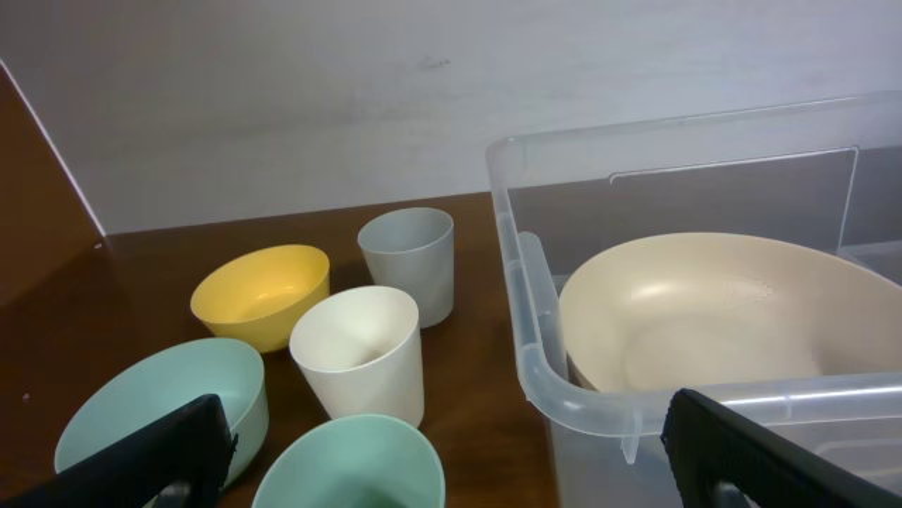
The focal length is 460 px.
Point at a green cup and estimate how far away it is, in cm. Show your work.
Location: (361, 463)
Edge pixels: (276, 461), (439, 461)
Size in the image = 439 − 276 = 163 px
True size ≈ 6.9 cm
Distance from the camera = focal length × true size / size in the image = 460 × 6.9 / 163 = 19.5 cm
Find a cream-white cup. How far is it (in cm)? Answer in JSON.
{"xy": [355, 336], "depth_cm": 30.9}
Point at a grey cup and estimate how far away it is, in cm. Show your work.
Location: (417, 273)
Edge pixels: (368, 267), (453, 267)
Size in the image = 453 − 368 = 85 px
True size ≈ 6.7 cm
Distance from the camera = focal length × true size / size in the image = 460 × 6.7 / 85 = 36.3 cm
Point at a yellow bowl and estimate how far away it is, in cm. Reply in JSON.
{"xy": [251, 298], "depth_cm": 44.4}
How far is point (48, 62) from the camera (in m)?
0.553
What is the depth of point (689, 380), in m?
0.275
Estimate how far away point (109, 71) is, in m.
0.556
